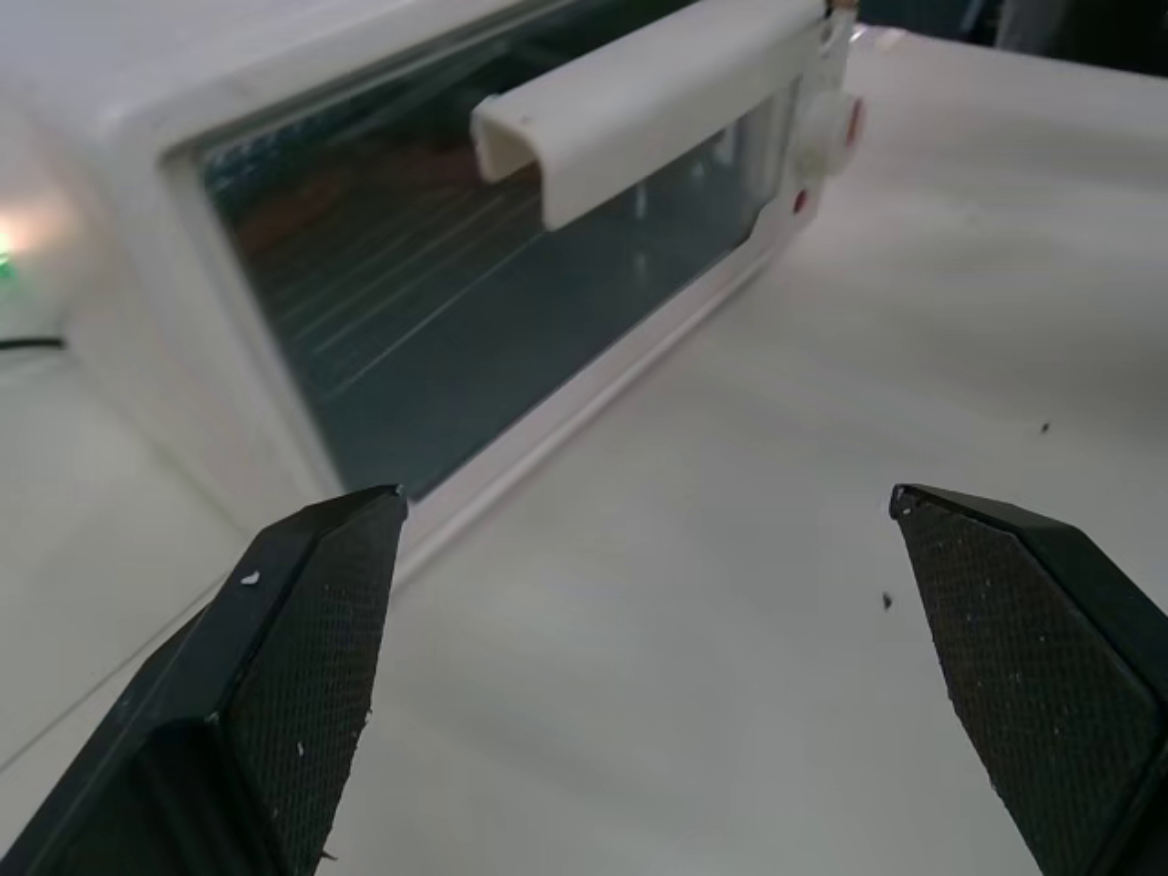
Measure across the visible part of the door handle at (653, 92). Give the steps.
Real size ≈ 3.3 cm
Opposite edges: (628, 36), (681, 154)
Size in pixels = √((681 - 628)² + (154 - 36)²) = 129 px
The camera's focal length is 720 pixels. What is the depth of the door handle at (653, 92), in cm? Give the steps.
Distance from the camera = focal length · real size / size in pixels = 720 · 3.3 / 129 = 18.4 cm
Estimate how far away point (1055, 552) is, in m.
0.074
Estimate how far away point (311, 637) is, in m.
0.072
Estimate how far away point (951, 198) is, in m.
0.418
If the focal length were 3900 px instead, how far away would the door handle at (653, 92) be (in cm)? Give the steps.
Distance from the camera = focal length · real size / size in pixels = 3900 · 3.3 / 129 = 99.8 cm
